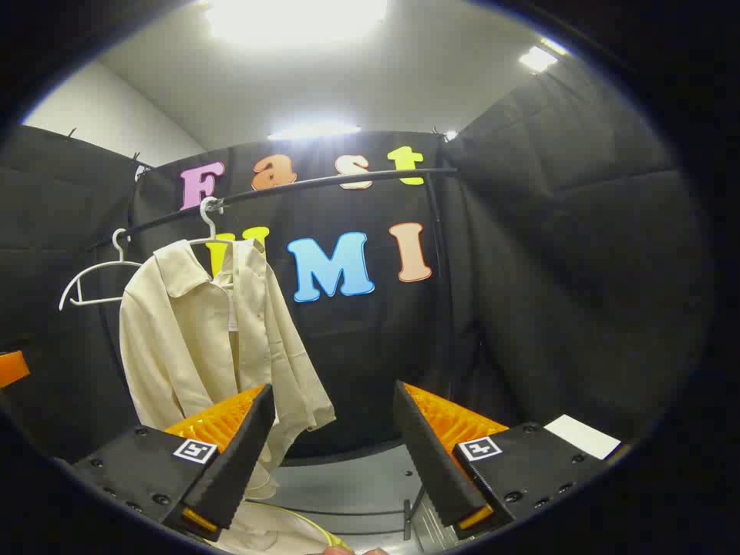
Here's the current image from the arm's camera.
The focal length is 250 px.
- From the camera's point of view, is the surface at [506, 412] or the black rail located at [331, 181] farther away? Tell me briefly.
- The surface at [506, 412], I'd say.
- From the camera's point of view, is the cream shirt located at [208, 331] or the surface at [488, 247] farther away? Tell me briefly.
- The surface at [488, 247], I'd say.
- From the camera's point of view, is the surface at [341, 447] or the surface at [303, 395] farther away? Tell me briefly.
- The surface at [341, 447], I'd say.
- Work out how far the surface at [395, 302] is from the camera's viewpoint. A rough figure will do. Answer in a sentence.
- That's 110cm.
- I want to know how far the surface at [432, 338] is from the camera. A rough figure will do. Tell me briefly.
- Estimated at 113cm.
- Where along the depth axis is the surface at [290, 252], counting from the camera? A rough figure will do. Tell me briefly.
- Estimated at 103cm.
